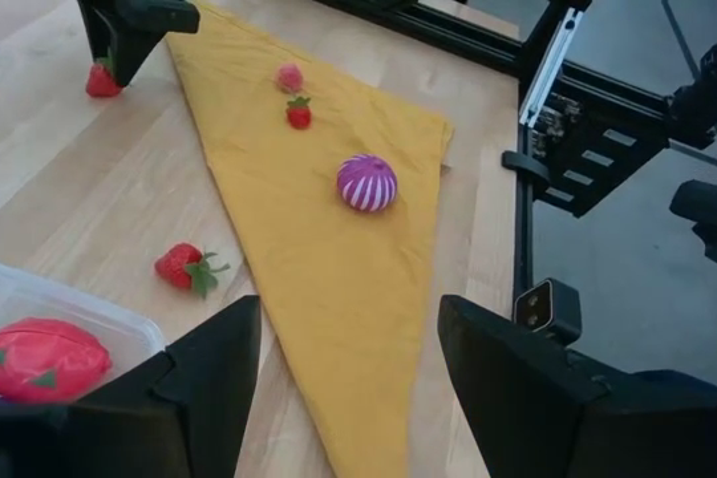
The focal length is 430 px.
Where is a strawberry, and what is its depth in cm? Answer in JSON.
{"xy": [183, 267], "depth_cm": 30.5}
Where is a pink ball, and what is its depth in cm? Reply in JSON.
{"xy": [367, 174], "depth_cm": 37.7}
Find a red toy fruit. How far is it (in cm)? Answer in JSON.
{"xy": [39, 360], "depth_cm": 22.9}
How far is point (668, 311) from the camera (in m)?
1.556
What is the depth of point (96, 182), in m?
0.360
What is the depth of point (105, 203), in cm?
35.1
